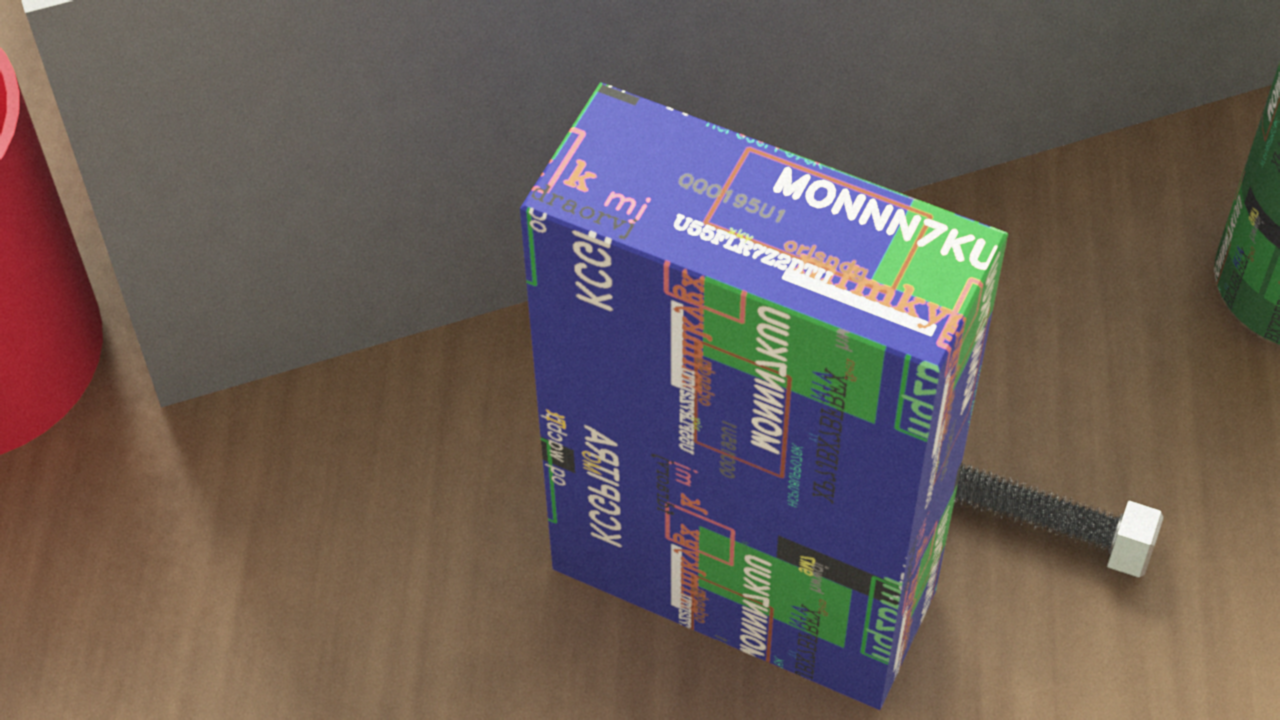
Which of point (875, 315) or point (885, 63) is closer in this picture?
point (875, 315)

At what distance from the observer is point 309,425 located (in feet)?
2.213

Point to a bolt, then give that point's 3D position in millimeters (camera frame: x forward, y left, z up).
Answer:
(1069, 518), at (639, -117, -43)

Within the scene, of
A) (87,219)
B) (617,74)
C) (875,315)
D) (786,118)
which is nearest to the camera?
(875,315)

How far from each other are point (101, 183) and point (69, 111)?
0.029 metres

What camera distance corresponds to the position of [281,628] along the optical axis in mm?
639

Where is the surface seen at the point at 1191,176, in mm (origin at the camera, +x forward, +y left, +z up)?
(720, -169, 56)

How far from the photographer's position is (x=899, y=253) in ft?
1.641

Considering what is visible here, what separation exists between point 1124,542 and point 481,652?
17.6cm

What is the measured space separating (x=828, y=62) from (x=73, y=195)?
23.8cm

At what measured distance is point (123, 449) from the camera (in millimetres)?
671

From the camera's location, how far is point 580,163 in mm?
514

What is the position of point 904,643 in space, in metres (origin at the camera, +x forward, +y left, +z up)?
(0.617, -0.069, -0.074)

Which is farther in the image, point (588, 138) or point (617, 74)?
point (617, 74)

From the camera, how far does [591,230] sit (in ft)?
1.655

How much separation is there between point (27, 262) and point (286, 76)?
9.7cm

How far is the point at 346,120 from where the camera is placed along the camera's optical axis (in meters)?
0.604

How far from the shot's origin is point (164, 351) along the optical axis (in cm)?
65.7
